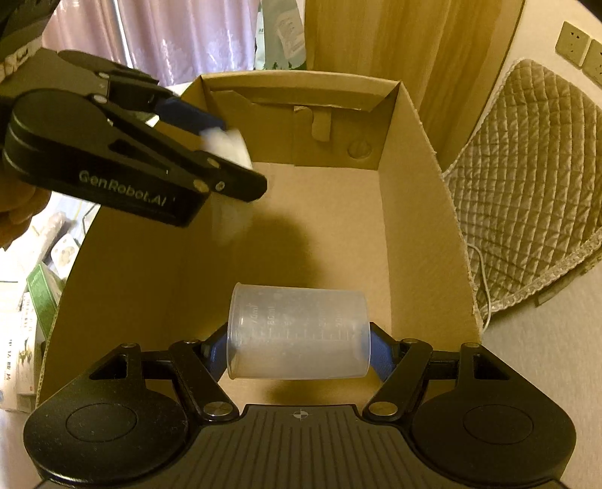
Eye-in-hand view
Hey, can you tell me if the translucent measuring cup near [283, 331] is wider than 1.3 inches?
Answer: Yes
To bring the cardboard box near [356, 211] over to the translucent measuring cup near [283, 331], does the robot need to move it down or up in the image?
Answer: Down
to bring the cardboard box near [356, 211] to the translucent measuring cup near [283, 331], closer to camera or farther from camera?
Answer: Closer
